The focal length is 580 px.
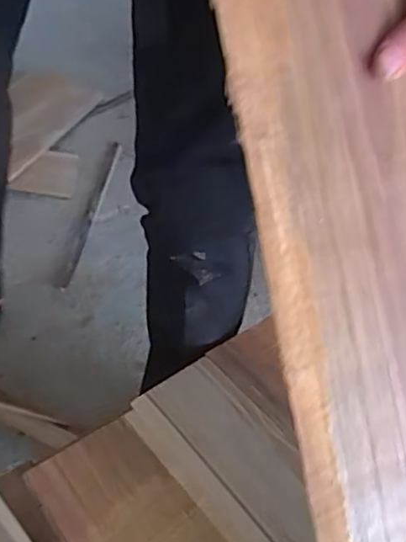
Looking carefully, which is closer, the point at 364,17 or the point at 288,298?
the point at 288,298

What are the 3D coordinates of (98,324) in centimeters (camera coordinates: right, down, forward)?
(-18.1, 10.2, 106.1)

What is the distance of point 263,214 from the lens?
274 mm

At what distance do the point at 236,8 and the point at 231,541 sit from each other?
39.1cm

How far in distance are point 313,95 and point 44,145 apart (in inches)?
52.30

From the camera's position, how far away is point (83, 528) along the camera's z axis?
48.4 cm

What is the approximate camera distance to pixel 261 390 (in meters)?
0.580

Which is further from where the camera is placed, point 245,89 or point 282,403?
point 282,403

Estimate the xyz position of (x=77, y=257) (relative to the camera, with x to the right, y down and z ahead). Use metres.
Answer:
(-0.242, -0.020, 1.204)

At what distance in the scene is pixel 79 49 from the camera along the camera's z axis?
2.049 metres

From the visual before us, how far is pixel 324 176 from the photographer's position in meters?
0.289

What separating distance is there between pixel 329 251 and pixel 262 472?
0.301 m

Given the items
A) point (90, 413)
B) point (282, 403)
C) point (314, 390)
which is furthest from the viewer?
point (90, 413)

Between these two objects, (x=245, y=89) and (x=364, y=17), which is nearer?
(x=245, y=89)

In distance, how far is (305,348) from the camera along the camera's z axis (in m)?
0.272

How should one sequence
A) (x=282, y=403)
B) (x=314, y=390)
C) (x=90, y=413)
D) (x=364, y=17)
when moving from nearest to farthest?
(x=314, y=390)
(x=364, y=17)
(x=282, y=403)
(x=90, y=413)

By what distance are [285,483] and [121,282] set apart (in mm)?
705

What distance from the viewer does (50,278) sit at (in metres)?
1.172

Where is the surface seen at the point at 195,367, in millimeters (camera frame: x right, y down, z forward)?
(-6, 104, 608)

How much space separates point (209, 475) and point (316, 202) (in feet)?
1.060

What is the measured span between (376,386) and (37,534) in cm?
34.0

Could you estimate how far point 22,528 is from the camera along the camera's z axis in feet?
1.585

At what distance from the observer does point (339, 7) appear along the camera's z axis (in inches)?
11.87
